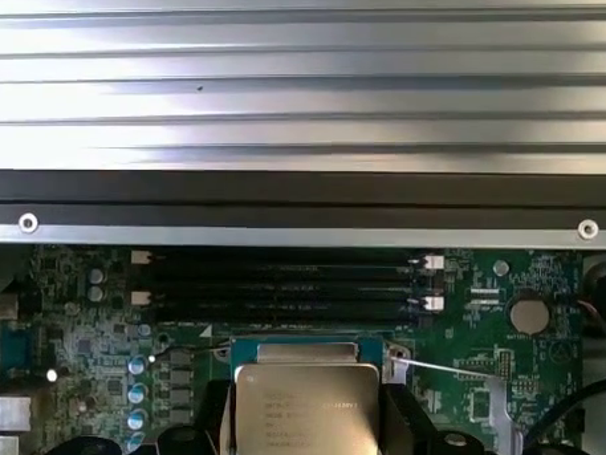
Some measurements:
Operator: What's the as-the-crow-flies distance from the cpu at 306,418 to the point at 523,325 in inches? A rough figure will do. Answer in JSON.
Robot: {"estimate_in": 7}
Operator: What's the camera depth reading for the cpu at 306,418 in inches? A rough figure will do. Answer in JSON.
Robot: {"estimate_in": 5}
Operator: At what distance from the camera does the point at 523,325 appear in inches? A rough figure will do. Answer in JSON.
Robot: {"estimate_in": 11}
Operator: How far apart are the point at 245,105 and the point at 366,258 in real space, point to point in inches? A rough figure will do. Answer in JSON.
Robot: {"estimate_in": 4}
Operator: Range to the point at 245,105 in inches? A rough figure will do. Answer in JSON.
Robot: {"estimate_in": 12}
Operator: Is the point at 272,3 out past 30 inches from the camera? Answer in JSON.
Robot: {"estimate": false}
Operator: I want the depth gap: how far behind the point at 198,214 is the point at 369,59 in inches? A rough figure will do. Answer in JSON.
Robot: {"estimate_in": 7}
Operator: Give me the range from the camera to the point at 366,258. Give it in inches. A rough figure will do. Answer in JSON.
Robot: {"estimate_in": 11}
